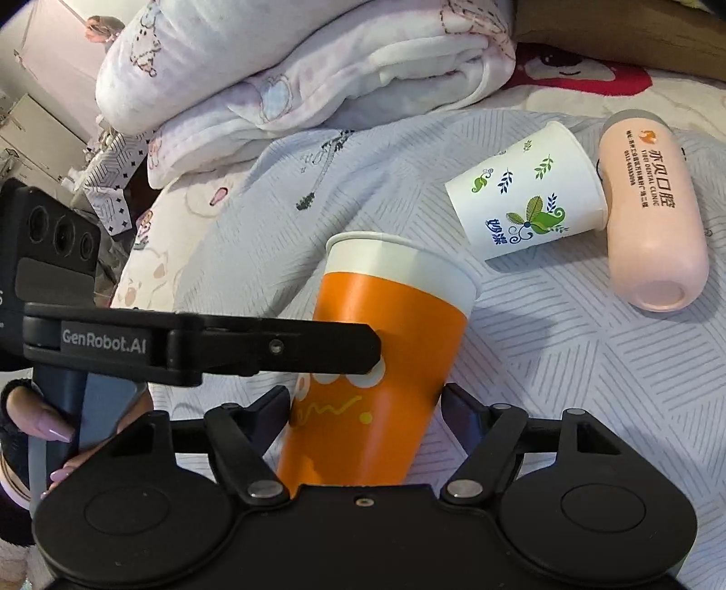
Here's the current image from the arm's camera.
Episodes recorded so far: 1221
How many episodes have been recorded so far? 1221 episodes
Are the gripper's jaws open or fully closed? Open, around a cup
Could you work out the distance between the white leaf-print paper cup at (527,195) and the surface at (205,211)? 0.469 meters
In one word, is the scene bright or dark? Bright
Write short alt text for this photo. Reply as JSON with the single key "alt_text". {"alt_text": "A black hand-held gripper around an orange cup on a bed, with a white leaf-print paper cup and a pink bottle nearby"}
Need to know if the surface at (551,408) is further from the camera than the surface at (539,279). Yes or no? No
